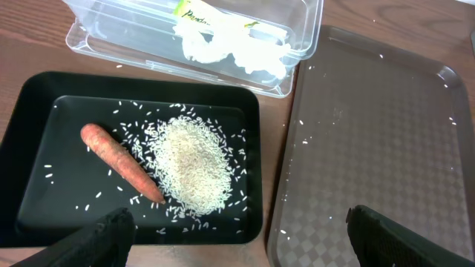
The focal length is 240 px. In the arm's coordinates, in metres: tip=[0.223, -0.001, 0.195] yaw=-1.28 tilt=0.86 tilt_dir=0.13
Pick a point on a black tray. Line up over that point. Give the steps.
Black tray: pixel (30, 126)
Where the gripper would land: (206, 228)
Error right in the picture ≈ -0.208 m
Error up in the picture ≈ 0.104 m
Picture right, in the arm's axes = (cos(yaw), sin(yaw)) = (cos(-1.28), sin(-1.28)) = (0.287, -0.958)
Picture up, in the arm's axes = (-sin(yaw), cos(yaw)) = (0.958, 0.287)
Move = error right × picture right + error up × picture up = -0.208 × (0.287, -0.958) + 0.104 × (0.958, 0.287) = (0.040, 0.229) m
Target = tip + move = (0.223, -0.001) + (0.040, 0.229) = (0.263, 0.228) m
Distance to move = √(0.040² + 0.229²) = 0.232 m
Lined up before moving (within 0.02 m)? 0.232 ≥ 0.02, so no
